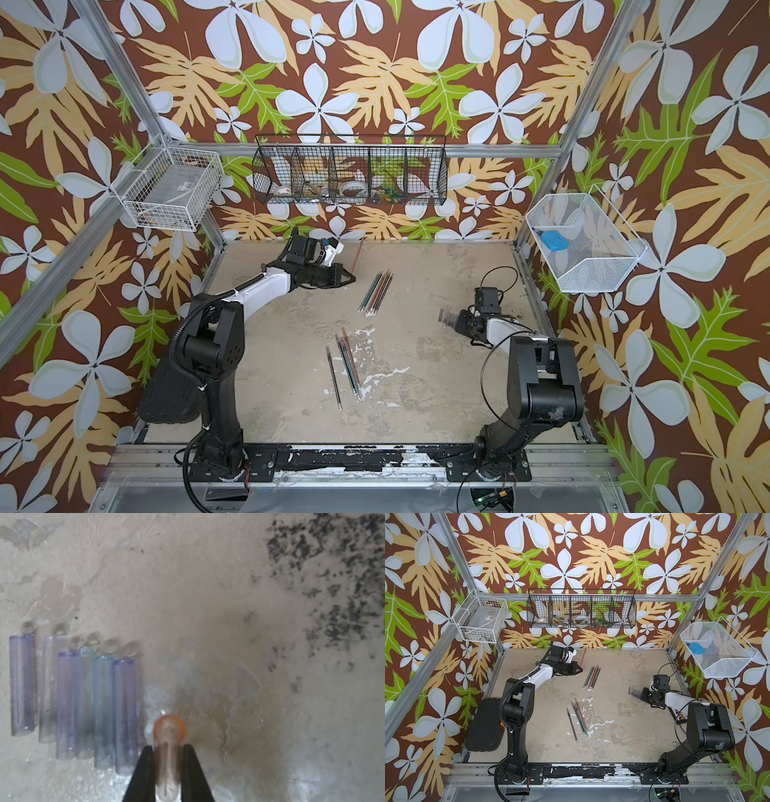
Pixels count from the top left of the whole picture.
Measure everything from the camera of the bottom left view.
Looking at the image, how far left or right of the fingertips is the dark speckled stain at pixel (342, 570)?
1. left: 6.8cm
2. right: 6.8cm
2. right: 6.8cm
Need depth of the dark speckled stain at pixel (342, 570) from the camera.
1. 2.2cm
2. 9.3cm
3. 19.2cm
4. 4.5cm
2. 9.3cm
